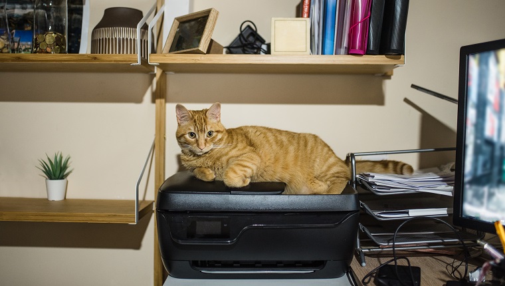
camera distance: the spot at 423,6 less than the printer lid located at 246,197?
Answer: no
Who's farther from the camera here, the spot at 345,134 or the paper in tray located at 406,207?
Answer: the spot at 345,134
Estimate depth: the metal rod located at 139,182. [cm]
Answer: about 145.5 cm
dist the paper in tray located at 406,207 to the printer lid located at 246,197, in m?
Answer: about 0.417 m
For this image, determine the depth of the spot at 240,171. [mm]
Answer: about 1299 mm
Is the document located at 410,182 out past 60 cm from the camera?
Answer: yes
